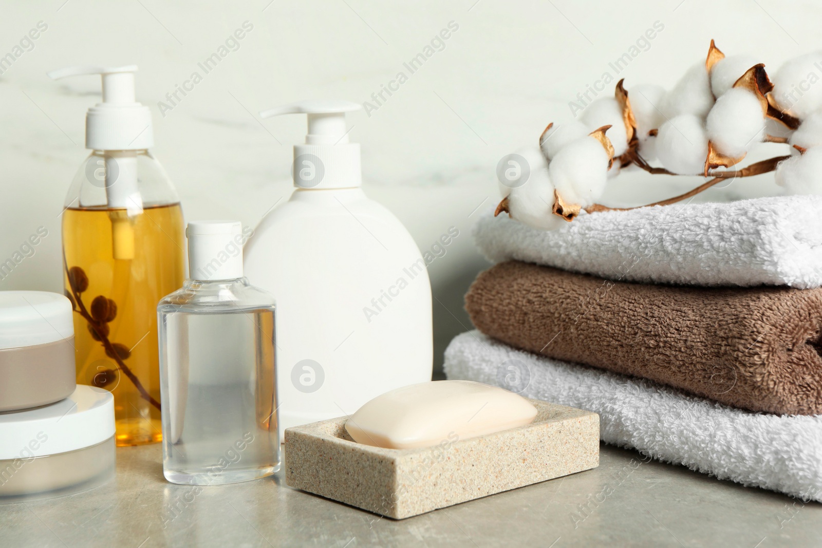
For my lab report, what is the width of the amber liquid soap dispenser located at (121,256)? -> around 5.7cm
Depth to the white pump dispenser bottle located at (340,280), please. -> around 56.5cm
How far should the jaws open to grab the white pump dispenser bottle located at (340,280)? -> around 8.1cm
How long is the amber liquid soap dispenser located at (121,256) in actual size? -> around 18.1cm
